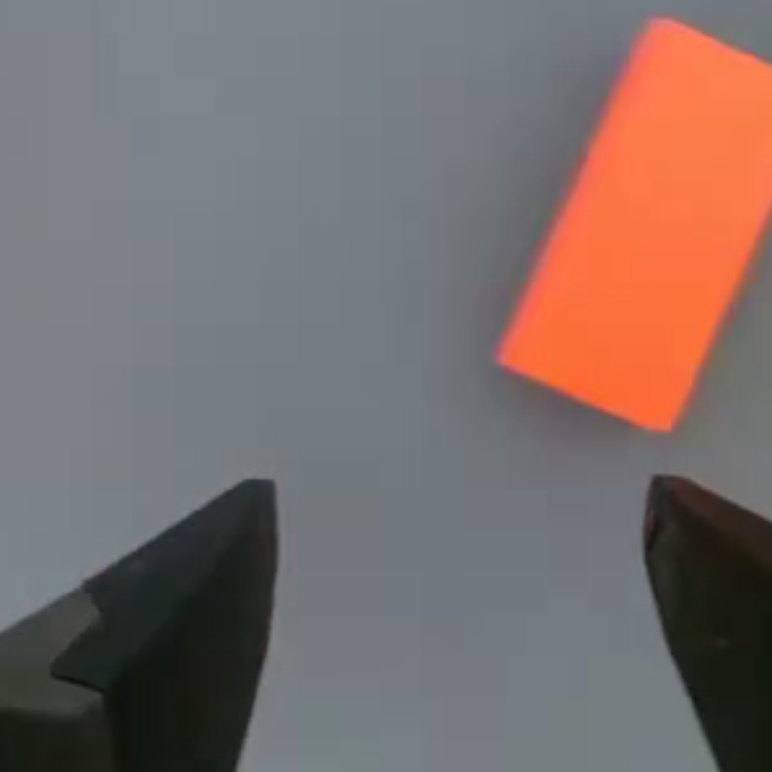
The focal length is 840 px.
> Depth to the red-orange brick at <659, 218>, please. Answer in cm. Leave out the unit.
14.0
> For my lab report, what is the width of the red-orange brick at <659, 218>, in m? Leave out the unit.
0.033
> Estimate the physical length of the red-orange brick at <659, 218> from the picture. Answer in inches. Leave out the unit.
2.5
